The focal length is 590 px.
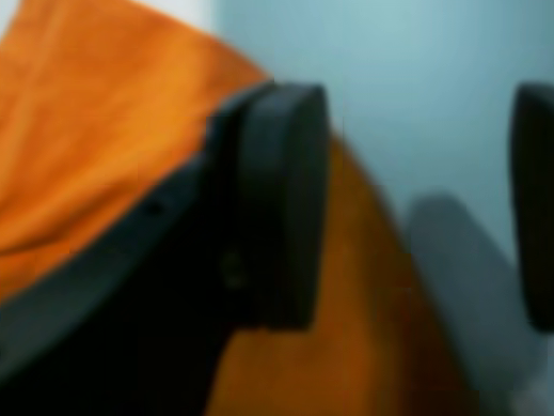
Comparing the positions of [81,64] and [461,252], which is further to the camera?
[81,64]

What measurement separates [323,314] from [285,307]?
0.06m

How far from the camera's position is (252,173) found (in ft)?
0.29

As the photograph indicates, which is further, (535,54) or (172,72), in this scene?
(172,72)

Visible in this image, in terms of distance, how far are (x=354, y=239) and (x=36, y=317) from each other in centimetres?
10.0

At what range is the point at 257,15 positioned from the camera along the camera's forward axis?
177 millimetres

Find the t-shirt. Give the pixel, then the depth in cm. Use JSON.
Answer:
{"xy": [49, 128], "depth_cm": 21.2}

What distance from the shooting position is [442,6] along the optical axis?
0.494 ft

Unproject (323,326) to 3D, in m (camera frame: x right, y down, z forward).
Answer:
(0.013, 0.032, 0.162)

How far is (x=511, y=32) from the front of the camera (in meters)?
0.14

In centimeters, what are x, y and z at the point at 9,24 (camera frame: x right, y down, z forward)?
(-9.0, -6.4, 22.3)

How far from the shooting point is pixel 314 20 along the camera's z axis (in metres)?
0.17

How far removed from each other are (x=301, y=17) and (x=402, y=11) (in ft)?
0.10

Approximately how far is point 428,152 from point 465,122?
13 mm

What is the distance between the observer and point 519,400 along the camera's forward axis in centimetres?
13.6

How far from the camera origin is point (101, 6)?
20.4cm

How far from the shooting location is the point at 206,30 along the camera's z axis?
185mm

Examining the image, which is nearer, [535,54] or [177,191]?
[177,191]
